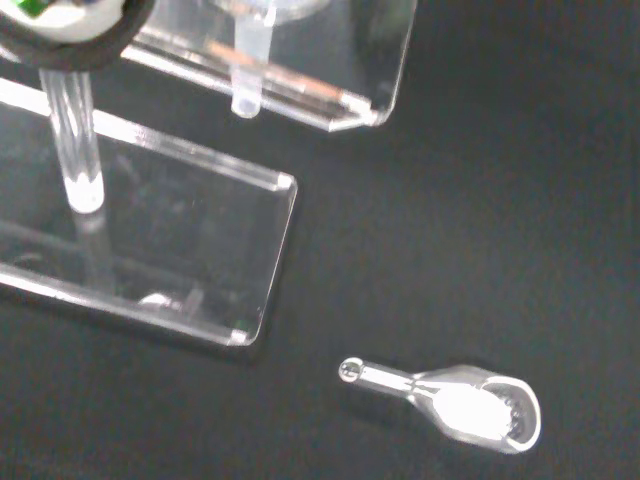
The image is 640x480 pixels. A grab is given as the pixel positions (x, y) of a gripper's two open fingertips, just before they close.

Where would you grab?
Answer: [[455, 447], [467, 350]]

